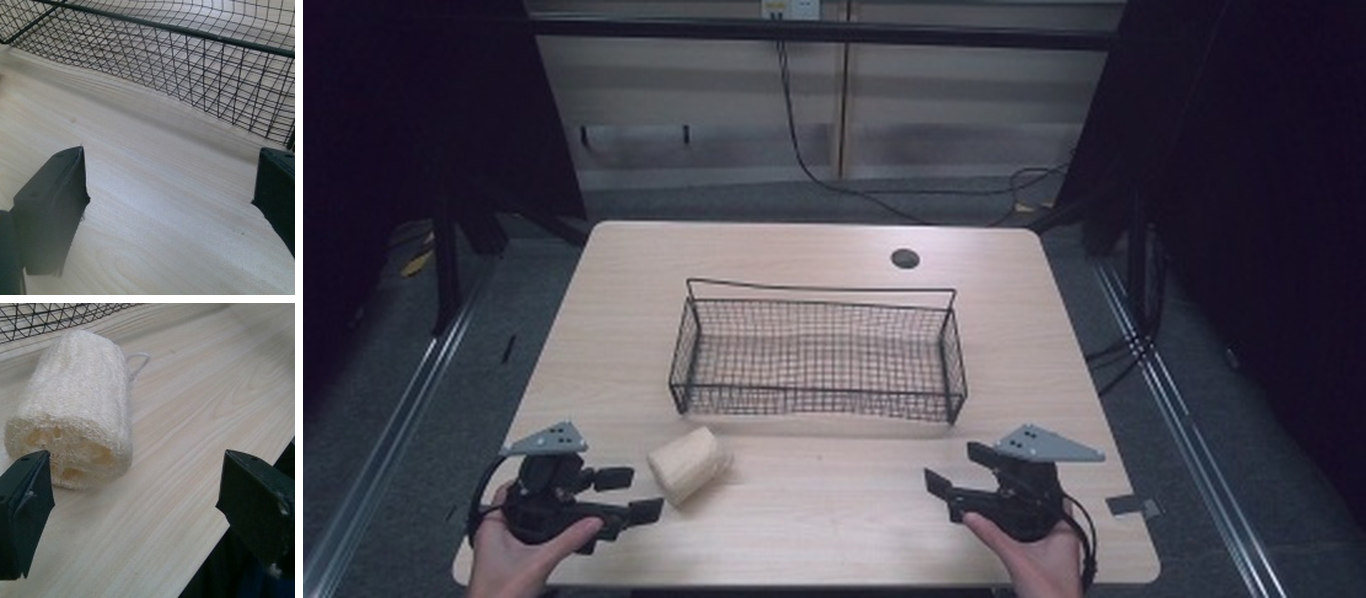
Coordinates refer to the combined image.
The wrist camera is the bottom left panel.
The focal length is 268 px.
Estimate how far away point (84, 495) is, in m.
0.17
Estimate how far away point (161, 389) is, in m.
0.25
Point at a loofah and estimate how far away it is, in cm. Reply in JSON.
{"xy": [74, 410], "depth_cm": 12.5}
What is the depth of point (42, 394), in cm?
12.9
